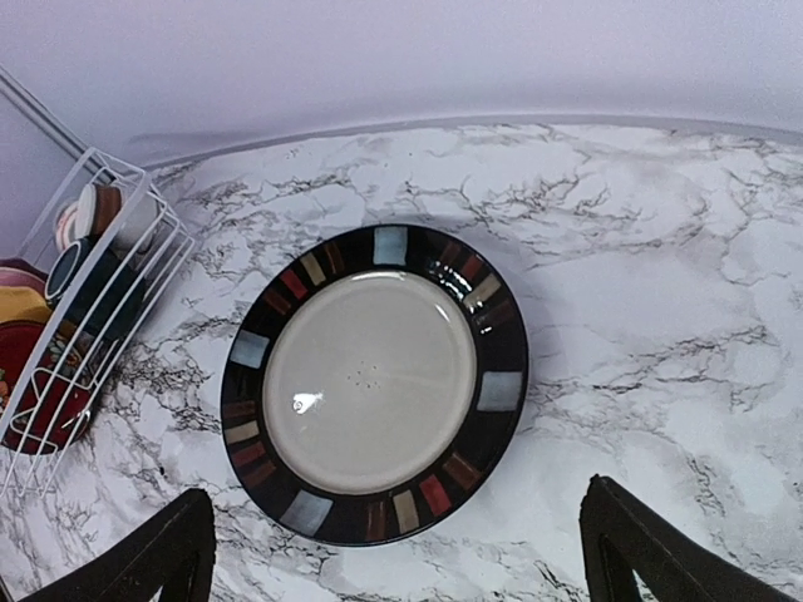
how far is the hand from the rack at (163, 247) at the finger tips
15.3 inches.

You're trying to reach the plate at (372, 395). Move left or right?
Left.

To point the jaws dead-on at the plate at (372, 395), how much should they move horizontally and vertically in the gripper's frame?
Left: 0.6 inches / down: 3.7 inches.

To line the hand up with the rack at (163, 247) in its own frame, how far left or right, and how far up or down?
Left: 9.0 inches / down: 1.6 inches.

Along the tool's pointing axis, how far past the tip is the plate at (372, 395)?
6.3 inches.

